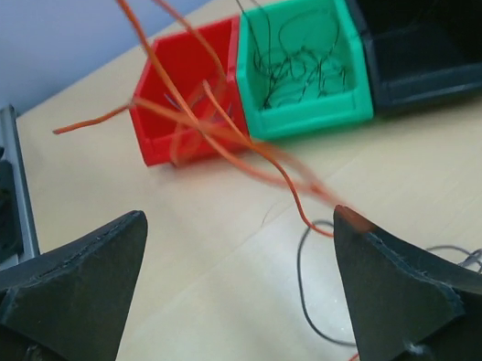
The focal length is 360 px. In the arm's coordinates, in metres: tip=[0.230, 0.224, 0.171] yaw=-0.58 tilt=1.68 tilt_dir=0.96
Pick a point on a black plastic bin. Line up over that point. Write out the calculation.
Black plastic bin: at (435, 34)
Spot straight below the gripper: (305, 346)
Gap right in the image ≈ 0.198 m
Gap up in the image ≈ 0.317 m
Image right, in the arm's axes = (cos(yaw), sin(yaw)) = (cos(-0.58), sin(-0.58)) = (0.836, -0.548)
Image up, in the arm's axes = (-sin(yaw), cos(yaw)) = (0.548, 0.836)
Move = gap right * image right + gap up * image up = 0.198 * (0.836, -0.548) + 0.317 * (0.548, 0.836) = (0.339, 0.157) m
Goal = tip + move = (0.230, 0.224) + (0.339, 0.157) = (0.569, 0.381) m
Distance to move = sqrt(0.339^2 + 0.157^2) = 0.374 m
Lined up to begin with (within 0.02 m)? 0.374 >= 0.02, so no
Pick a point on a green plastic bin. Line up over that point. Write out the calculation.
Green plastic bin: at (303, 84)
Spot straight below the gripper: (305, 346)
Gap right in the image ≈ 0.035 m
Gap up in the image ≈ 0.285 m
Image right, in the arm's axes = (cos(yaw), sin(yaw)) = (cos(-0.58), sin(-0.58)) = (0.836, -0.548)
Image up, in the arm's axes = (-sin(yaw), cos(yaw)) = (0.548, 0.836)
Move = gap right * image right + gap up * image up = 0.035 * (0.836, -0.548) + 0.285 * (0.548, 0.836) = (0.185, 0.219) m
Goal = tip + move = (0.230, 0.224) + (0.185, 0.219) = (0.415, 0.443) m
Distance to move = sqrt(0.185^2 + 0.219^2) = 0.287 m
Lined up to begin with (within 0.02 m)? 0.287 >= 0.02, so no
